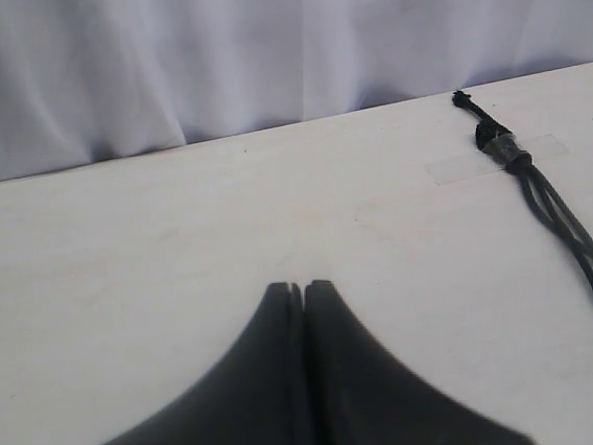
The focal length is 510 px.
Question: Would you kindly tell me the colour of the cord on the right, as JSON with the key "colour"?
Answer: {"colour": "black"}

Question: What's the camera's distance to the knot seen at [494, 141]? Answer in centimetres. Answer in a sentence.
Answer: The camera is 51.0 cm from the knot seen at [494, 141].

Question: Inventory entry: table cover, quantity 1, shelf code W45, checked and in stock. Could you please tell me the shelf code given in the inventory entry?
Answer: The shelf code is W45.

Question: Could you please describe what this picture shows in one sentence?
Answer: A gripper points over a mostly bare table, with a knotted cord lying on the right side and a draped curtain behind.

